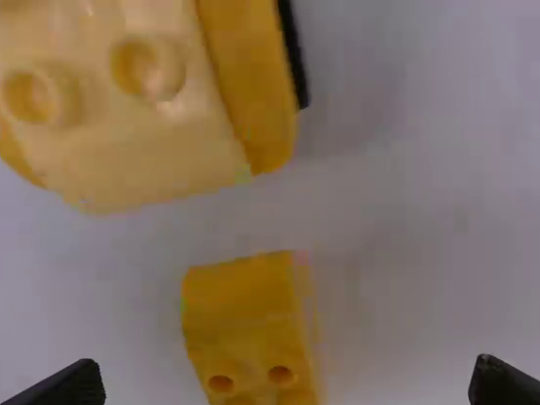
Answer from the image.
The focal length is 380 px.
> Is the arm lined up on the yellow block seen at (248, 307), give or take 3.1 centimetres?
Yes.
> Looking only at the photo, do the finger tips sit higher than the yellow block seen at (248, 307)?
No.
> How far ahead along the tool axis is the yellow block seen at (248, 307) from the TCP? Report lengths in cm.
1 centimetre.
